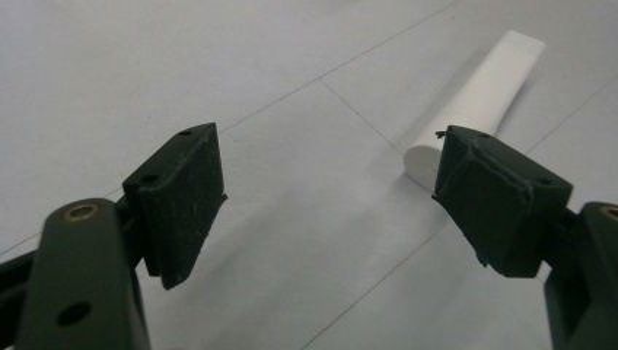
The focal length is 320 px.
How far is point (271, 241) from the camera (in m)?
0.120
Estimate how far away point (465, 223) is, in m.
0.089
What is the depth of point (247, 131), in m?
0.147
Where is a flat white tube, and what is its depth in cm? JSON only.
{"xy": [478, 102], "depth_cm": 12.6}
